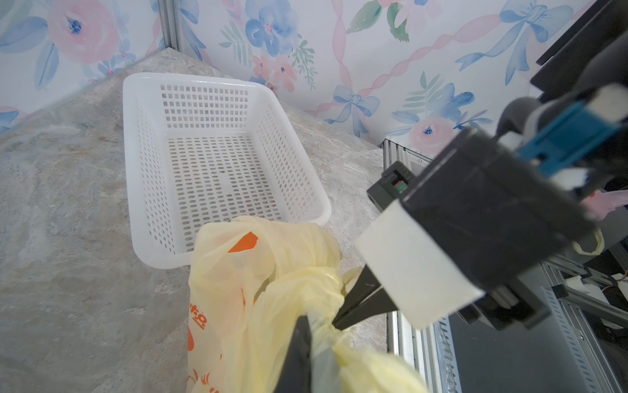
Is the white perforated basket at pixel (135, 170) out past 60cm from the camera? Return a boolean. false
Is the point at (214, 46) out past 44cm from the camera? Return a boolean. true
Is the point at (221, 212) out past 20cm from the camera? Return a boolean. true
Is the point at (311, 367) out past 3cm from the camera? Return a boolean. true
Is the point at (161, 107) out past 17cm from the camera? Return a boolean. true
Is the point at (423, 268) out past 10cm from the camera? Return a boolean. false
